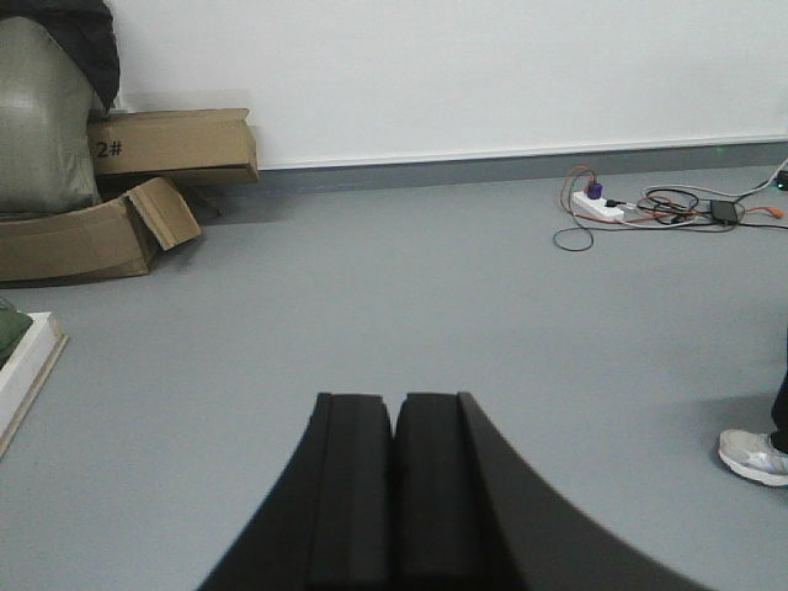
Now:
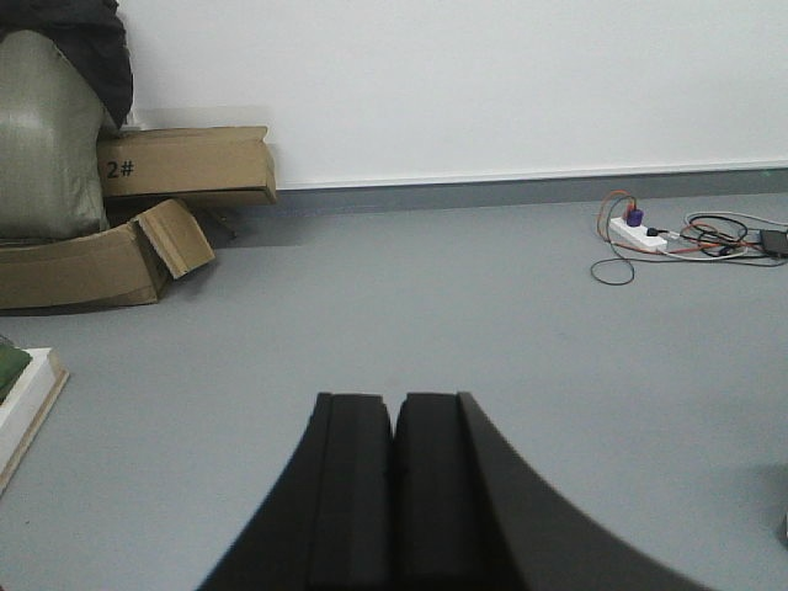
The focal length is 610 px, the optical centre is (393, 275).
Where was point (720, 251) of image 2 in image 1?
[673, 220]
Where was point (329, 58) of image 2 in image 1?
[306, 43]
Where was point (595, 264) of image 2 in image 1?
[557, 233]
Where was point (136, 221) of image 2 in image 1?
[126, 196]
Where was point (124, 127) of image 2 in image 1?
[112, 110]
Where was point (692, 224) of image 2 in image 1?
[648, 196]
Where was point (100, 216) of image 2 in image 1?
[92, 191]
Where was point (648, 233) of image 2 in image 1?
[607, 204]
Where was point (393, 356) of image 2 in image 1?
[371, 316]
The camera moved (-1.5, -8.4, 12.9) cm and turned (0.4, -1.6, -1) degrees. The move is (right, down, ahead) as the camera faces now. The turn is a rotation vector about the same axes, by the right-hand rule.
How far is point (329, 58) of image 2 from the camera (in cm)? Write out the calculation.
Match in image 1: (306, 43)
Lens distortion: small
With the camera's turn undone = (306, 43) rotated by (-0.4, 1.6, 1) degrees = (328, 47)
Disparity in y = 47 - 58 = -11 px
Pixels from centre = 47 - 275 = -228 px
Depth = (focal length * move down - pixels from centre * move ahead) / disparity = (610 * (-8.4) - (-228) * 12.9) / (-11) = (-5124 - (-2941.2)) / (-11) = -2182.8 / (-11) = 198.4 cm
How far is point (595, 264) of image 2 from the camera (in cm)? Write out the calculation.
Match in image 1: (557, 233)
Lens distortion: small
With the camera's turn undone = (557, 233) rotated by (-0.4, 1.6, 1) degrees = (576, 240)
Disparity in y = 240 - 264 = -24 px
Pixels from centre = 240 - 275 = -35 px
Depth = (focal length * move down - pixels from centre * move ahead) / disparity = (610 * (-8.4) - (-35) * 12.9) / (-24) = (-5124 - (-451.5)) / (-24) = -4672.5 / (-24) = 194.7 cm
